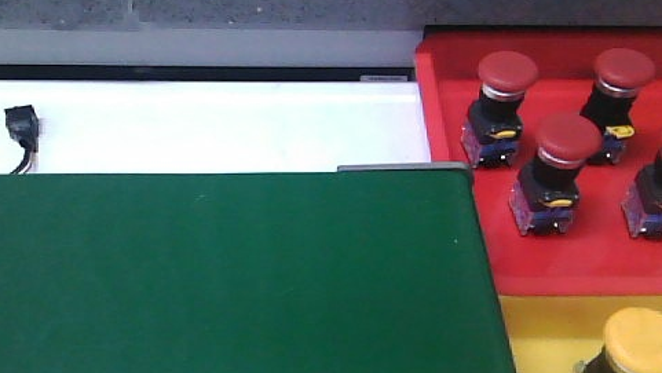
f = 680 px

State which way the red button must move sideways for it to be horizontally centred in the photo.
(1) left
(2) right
(1)

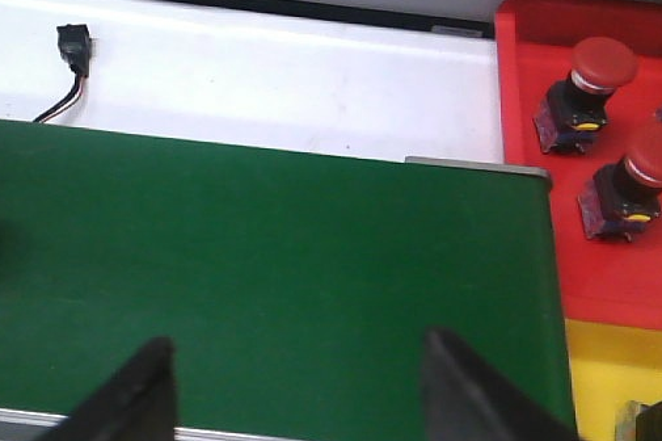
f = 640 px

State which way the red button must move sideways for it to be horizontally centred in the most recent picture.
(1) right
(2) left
(2)

